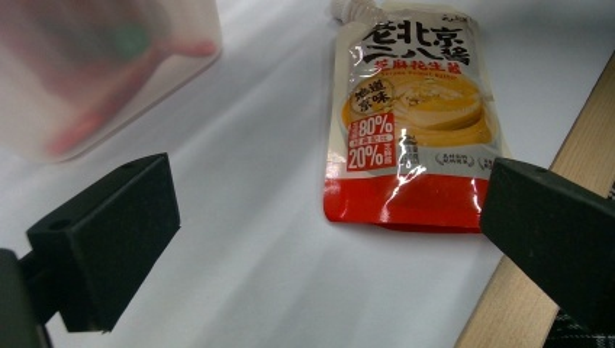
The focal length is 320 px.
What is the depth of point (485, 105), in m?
0.16
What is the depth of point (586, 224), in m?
0.06
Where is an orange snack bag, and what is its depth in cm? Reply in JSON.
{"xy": [415, 138], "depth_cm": 14.3}
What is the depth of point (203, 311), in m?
0.13
